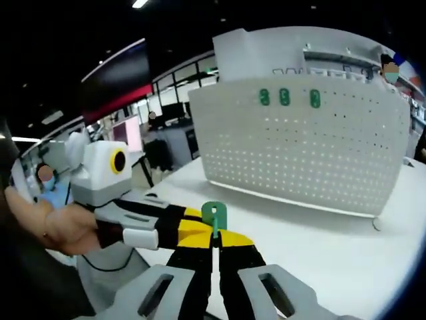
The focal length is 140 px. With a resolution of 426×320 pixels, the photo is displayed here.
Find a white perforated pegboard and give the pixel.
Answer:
(300, 140)

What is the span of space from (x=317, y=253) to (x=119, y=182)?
41.0 centimetres

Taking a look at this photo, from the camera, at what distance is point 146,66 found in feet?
1.65

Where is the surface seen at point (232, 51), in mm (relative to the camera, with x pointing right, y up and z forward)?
(333, 2226, 2094)

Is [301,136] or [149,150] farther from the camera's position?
[149,150]

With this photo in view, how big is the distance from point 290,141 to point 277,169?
9.7 centimetres

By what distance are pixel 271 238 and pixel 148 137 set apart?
3.17 m

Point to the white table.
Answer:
[332, 247]

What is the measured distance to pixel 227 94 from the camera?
36.6 centimetres

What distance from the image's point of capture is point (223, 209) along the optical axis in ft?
0.43

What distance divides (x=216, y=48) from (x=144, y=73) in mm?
2628

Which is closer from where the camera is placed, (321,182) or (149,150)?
(321,182)

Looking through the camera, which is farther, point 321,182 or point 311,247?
point 321,182

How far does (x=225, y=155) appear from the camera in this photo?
478mm

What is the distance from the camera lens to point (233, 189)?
1.718 feet

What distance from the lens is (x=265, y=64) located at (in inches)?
81.19

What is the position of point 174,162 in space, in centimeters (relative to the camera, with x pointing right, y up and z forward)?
(-81.2, 5.8, 272.6)

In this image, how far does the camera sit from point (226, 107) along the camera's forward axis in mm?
391

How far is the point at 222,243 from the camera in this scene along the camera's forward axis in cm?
8.9
